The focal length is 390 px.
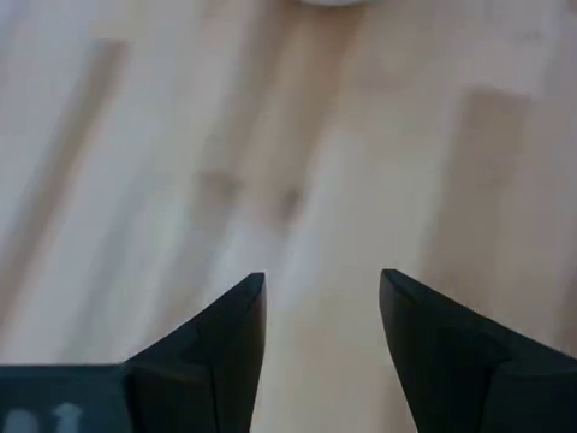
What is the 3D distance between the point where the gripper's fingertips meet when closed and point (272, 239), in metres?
0.166

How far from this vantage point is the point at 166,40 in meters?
0.318

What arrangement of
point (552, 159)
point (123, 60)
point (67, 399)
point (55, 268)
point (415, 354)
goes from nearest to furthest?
1. point (67, 399)
2. point (415, 354)
3. point (552, 159)
4. point (55, 268)
5. point (123, 60)

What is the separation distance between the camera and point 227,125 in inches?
11.65

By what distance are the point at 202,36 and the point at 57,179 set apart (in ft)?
0.532

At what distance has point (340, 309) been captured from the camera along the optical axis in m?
0.259

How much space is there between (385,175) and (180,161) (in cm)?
15.1

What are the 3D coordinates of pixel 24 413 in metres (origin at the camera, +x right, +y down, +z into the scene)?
(-0.025, 0.018, 0.036)

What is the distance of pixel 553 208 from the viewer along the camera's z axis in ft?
0.849

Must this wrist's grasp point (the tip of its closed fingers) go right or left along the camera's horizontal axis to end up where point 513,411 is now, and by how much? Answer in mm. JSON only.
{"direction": "right", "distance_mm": 22}

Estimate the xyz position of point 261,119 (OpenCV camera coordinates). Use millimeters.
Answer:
(-21, -73, 294)

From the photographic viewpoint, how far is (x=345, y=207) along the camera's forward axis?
0.273 metres

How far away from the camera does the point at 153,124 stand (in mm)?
303

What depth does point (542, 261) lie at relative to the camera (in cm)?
25.2

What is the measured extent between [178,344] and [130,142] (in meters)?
0.271

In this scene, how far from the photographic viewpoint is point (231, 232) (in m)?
0.278

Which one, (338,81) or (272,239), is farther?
(338,81)

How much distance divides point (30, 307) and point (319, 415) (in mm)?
221

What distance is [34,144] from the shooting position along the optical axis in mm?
310

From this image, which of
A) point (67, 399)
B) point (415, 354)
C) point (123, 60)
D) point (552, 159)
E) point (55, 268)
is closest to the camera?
point (67, 399)

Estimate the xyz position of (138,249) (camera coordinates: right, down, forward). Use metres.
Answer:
(-0.109, 0.024, 0.282)

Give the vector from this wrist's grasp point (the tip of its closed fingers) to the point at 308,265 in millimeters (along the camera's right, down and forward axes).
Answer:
(4, 13, 158)

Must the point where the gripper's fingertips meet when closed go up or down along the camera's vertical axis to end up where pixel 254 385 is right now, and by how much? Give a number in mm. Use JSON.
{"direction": "down", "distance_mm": 18}

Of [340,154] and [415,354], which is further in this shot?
[340,154]

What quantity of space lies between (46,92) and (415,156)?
0.300 meters

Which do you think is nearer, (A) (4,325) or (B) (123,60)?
(A) (4,325)

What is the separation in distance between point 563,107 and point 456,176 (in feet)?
0.297
